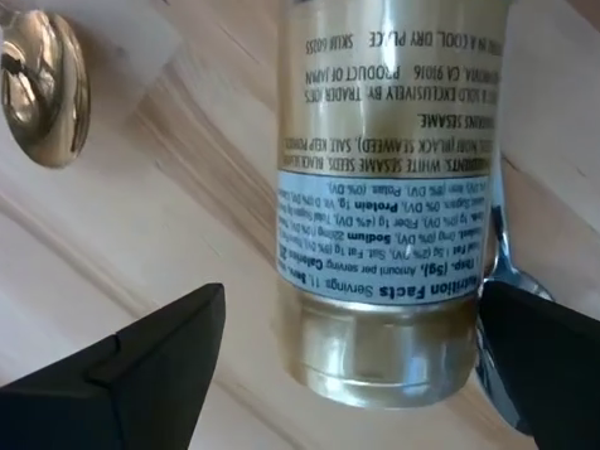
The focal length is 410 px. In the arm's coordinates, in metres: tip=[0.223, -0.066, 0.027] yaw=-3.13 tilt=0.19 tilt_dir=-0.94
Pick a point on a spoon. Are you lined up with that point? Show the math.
Spoon: at (42, 66)
Going straight down, the gripper lands at: (353, 298)
Error right in the picture: about -0.100 m
Error up in the picture: about 0.066 m
Picture right, in the arm's axes = (cos(yaw), sin(yaw)) = (cos(-3.13), sin(-3.13)) = (-1.000, -0.012)
Picture up, in the arm's axes = (-sin(yaw), cos(yaw)) = (0.012, -1.000)
Move = error right * picture right + error up * picture up = -0.100 * (-1.000, -0.012) + 0.066 * (0.012, -1.000) = (0.101, -0.065) m
Goal = tip + move = (0.223, -0.066) + (0.101, -0.065) = (0.324, -0.131) m
Distance to move = sqrt(0.101^2 + (-0.065)^2) = 0.120 m
Lined up (within 0.02 m)? 0.120 >= 0.02, so no
